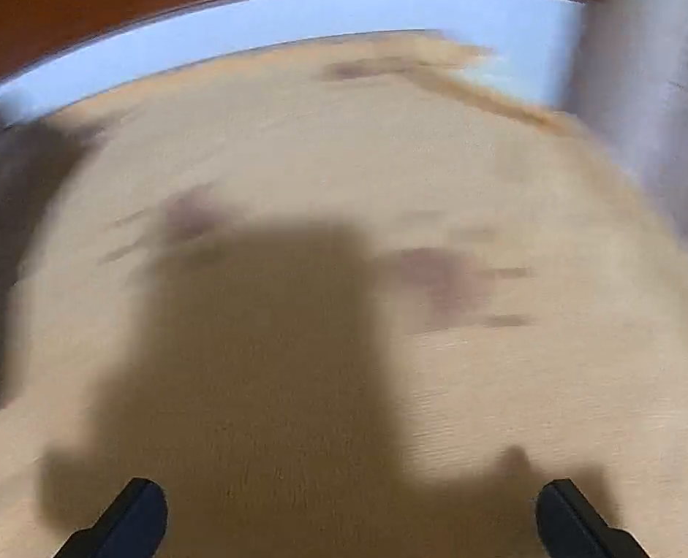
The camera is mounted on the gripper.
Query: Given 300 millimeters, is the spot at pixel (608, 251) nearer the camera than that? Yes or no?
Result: Yes
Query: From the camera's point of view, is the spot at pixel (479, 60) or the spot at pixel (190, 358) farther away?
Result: spot at pixel (479, 60)
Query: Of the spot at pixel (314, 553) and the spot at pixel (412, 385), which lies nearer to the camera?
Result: spot at pixel (314, 553)
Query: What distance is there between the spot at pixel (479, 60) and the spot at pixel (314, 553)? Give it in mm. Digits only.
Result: 359
